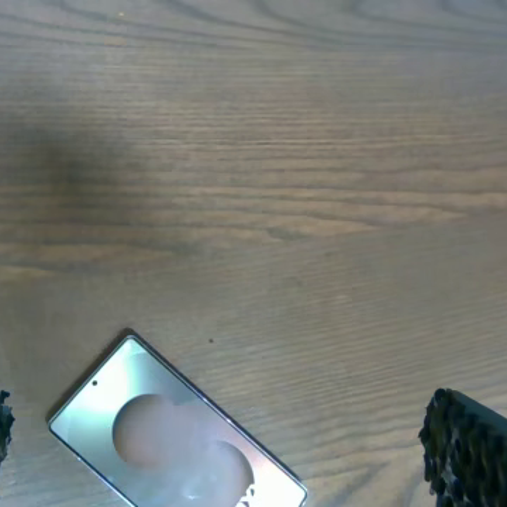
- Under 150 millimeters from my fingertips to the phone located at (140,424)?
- No.
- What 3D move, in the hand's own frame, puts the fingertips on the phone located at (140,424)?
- 51 millimeters to the left, then 154 millimeters down, then 143 millimeters forward.
